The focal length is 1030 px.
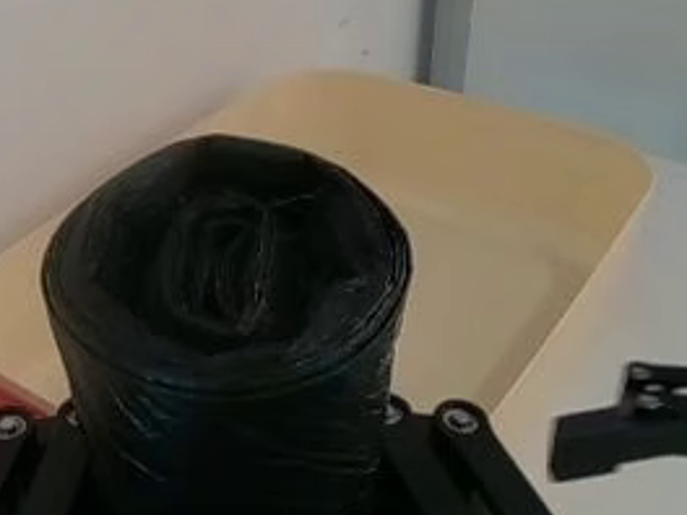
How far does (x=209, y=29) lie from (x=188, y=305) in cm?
55.3

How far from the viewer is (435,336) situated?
24.59 inches

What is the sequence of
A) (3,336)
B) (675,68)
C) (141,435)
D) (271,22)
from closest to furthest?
(141,435) → (3,336) → (271,22) → (675,68)

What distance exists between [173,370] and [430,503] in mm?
49

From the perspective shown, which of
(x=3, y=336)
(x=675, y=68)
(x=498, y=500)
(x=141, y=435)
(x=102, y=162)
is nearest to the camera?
(x=141, y=435)

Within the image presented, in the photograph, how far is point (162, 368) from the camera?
0.376ft

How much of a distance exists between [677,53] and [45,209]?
56.8 centimetres

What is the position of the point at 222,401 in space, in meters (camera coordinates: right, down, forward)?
(-0.014, 0.016, 0.114)

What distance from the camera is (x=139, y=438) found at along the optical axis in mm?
122

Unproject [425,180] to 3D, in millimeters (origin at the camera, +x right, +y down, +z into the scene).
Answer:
(56, -55, 741)

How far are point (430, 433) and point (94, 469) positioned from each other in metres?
0.05

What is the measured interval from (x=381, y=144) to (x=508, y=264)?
0.417ft

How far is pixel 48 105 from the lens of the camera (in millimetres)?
533

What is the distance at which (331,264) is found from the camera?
12.8 cm

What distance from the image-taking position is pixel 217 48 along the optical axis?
66.6 centimetres

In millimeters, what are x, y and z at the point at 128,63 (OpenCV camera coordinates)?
(-125, -113, 584)

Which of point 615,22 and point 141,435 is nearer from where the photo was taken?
point 141,435

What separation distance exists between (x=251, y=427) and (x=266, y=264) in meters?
0.02

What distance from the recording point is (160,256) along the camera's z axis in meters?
0.13

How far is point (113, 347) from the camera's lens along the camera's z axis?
0.382 feet

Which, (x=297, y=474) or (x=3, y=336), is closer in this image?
(x=297, y=474)

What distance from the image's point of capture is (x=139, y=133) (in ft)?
2.02

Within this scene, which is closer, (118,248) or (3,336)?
(118,248)
